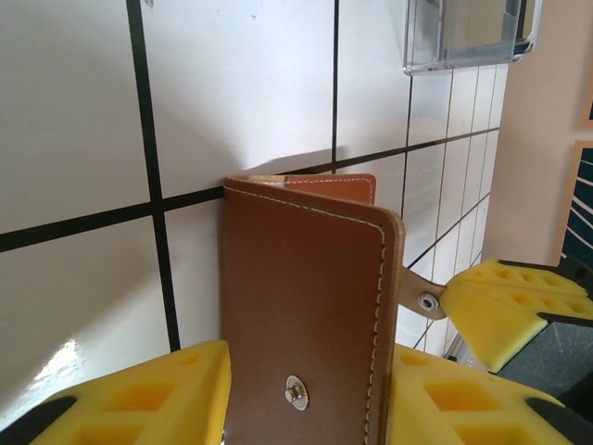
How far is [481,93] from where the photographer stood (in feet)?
1.403

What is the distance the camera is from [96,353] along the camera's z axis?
0.325 feet

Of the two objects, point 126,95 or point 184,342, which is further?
point 184,342

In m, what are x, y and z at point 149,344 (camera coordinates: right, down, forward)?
(-0.045, 0.037, 0.113)

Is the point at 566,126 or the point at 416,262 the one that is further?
the point at 566,126

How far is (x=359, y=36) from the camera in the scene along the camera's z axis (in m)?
0.184

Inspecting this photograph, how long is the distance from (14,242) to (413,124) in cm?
24.9

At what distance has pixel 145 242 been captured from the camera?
10.6 centimetres

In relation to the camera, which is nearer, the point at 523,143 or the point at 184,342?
the point at 184,342

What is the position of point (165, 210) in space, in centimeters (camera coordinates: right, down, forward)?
(-3.9, -0.4, 10.9)

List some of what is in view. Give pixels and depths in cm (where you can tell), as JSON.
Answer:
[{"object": "clear stand", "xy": [463, 31]}, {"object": "card holder", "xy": [306, 278], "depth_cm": 9.0}]

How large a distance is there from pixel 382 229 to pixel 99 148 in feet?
0.235

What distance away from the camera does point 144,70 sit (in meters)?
0.097

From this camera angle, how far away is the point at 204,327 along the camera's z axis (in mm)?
130

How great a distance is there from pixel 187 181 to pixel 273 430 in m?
0.080

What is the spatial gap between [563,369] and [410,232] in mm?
155

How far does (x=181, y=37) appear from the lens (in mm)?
104

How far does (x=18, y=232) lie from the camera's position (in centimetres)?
8.0
